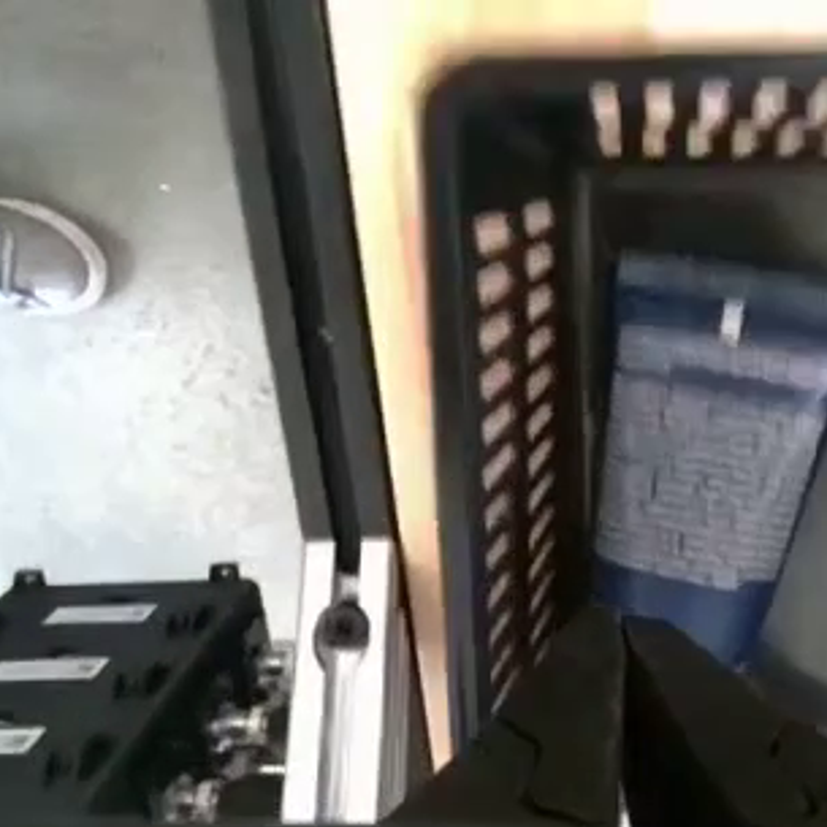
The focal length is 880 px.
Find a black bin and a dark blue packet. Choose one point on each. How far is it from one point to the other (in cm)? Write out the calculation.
Black bin: pixel (535, 408), depth ≈ 15.0 cm
Dark blue packet: pixel (711, 462), depth ≈ 15.3 cm
Difference in the image plane ≈ 3.2 cm
Depth difference = 15.3 − 15.0 = 0.3 cm
Straight-line distance = √(difference in the image plane² + depth difference²) = √(3.2² + 0.3²) = 3.2 cm
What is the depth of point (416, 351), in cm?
16.7
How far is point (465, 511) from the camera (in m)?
0.12
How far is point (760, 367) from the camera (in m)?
0.15
